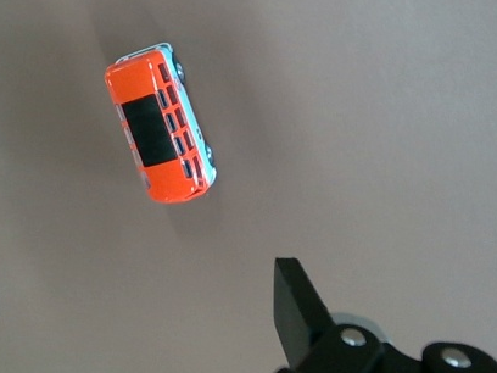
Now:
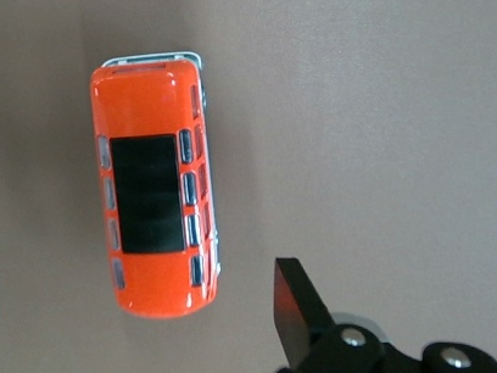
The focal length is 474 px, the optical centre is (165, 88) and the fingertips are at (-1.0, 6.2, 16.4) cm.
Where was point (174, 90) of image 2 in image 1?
[149, 69]
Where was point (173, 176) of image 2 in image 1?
[159, 117]
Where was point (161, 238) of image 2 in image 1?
[162, 154]
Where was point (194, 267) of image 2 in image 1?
[185, 167]
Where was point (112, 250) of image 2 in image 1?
[138, 167]
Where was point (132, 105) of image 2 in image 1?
[128, 83]
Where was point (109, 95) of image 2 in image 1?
[115, 80]
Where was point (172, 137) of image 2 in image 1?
[153, 95]
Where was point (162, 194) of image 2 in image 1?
[156, 129]
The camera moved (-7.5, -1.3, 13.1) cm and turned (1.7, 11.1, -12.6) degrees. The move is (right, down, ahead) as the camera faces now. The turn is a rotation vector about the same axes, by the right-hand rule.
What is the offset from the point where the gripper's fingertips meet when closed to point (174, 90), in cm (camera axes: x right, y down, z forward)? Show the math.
Match in image 1: (149, 69)
Lens distortion: small
Without the rotation = (149, 69) rotated by (-1.7, -11.1, 12.6) degrees = (59, 69)
Parallax in x = 59 - 174 = -115 px
Pixels from centre = 59 - 165 = -106 px
Depth = (focal length × move right - pixels from centre × move ahead) / parallax = (474 × (-7.5) - (-106) × 13.1) / (-115) = (-3555 - (-1388.6)) / (-115) = -2166.4 / (-115) = 18.8 cm
Right of the camera = (x - centre x) × depth / focal length = (174 - 165) × 18.8 / 474 = 0.4 cm
Down from the camera = (y - centre y) × depth / focal length = (90 - 88) × 18.8 / 474 = 0.1 cm
Offset = (right, down, depth) - fingertips = (0.4, 0.1, 18.8) - (-1.0, 6.2, 16.4) = (1.4, -6.1, 2.4) cm
Is that point where the fingertips would close? no
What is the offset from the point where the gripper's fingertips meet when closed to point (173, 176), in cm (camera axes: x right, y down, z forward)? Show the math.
Match in image 1: (159, 117)
Lens distortion: small
Without the rotation = (159, 117) rotated by (-1.7, -11.1, 12.6) degrees = (58, 120)
Parallax in x = 58 - 173 = -115 px
Pixels from centre = 58 - 165 = -107 px
Depth = (focal length × move right - pixels from centre × move ahead) / parallax = (474 × (-7.5) - (-107) × 13.1) / (-115) = (-3555 - (-1401.7)) / (-115) = -2153.3 / (-115) = 18.7 cm
Right of the camera = (x - centre x) × depth / focal length = (173 - 165) × 18.7 / 474 = 0.3 cm
Down from the camera = (y - centre y) × depth / focal length = (176 - 88) × 18.7 / 474 = 3.5 cm
Offset = (right, down, depth) - fingertips = (0.3, 3.5, 18.7) - (-1.0, 6.2, 16.4) = (1.3, -2.7, 2.3) cm
Is that point where the fingertips would close? no
